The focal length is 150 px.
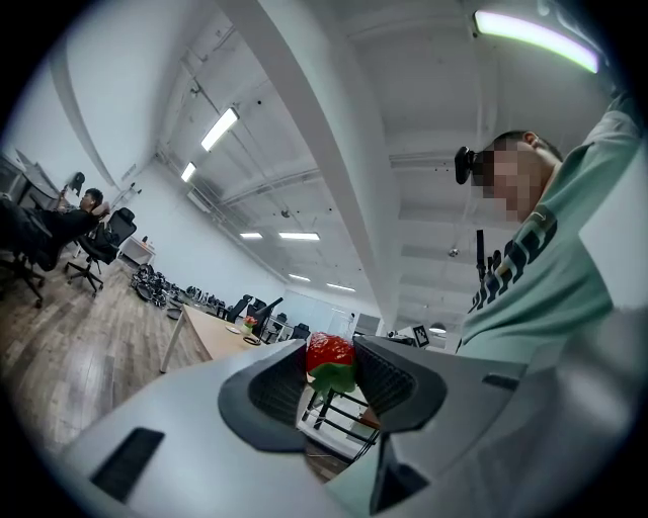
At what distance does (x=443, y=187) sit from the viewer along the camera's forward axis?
1932 millimetres

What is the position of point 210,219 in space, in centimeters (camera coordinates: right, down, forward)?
(-441.8, -162.3, 482.0)

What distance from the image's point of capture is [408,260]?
382.5 centimetres

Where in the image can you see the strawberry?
(329, 352)

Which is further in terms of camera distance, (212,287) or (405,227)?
(212,287)

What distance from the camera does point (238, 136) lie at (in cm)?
218.1

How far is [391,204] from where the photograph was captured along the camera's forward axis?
2.224 metres

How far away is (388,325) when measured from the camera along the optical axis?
525.1 centimetres

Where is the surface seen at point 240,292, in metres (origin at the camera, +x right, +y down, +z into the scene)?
(-3.838, 1.379, 6.154)

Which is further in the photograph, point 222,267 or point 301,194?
point 222,267

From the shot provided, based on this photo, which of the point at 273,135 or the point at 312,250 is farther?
the point at 312,250

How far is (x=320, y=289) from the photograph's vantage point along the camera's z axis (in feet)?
22.605

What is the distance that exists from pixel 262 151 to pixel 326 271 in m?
5.437

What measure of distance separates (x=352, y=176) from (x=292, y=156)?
6.552 ft

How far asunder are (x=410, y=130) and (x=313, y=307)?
6470mm

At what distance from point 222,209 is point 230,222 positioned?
0.585 m

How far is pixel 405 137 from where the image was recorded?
148.2 cm

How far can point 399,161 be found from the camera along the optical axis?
1774 millimetres
